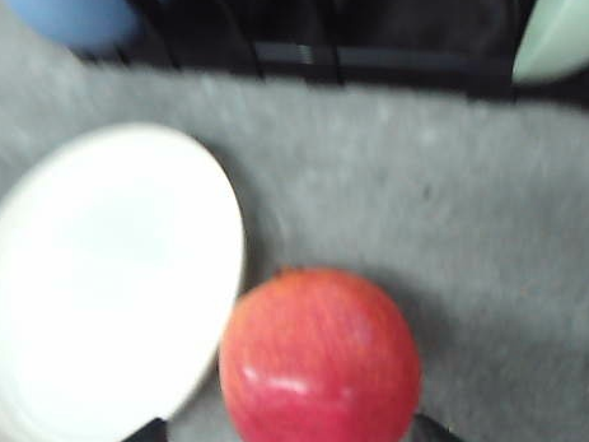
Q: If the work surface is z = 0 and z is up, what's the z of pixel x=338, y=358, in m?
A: It's 0.066 m up.
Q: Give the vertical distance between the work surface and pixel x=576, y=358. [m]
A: Its height is 0.000 m.
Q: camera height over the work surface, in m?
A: It's 0.244 m up.
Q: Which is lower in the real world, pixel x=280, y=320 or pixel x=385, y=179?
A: Pixel x=385, y=179 is lower.
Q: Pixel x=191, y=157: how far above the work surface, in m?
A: Its height is 0.019 m.
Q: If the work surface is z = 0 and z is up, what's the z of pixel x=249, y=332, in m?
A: Its height is 0.071 m.
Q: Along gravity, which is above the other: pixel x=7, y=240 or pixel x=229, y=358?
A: It's pixel x=229, y=358.
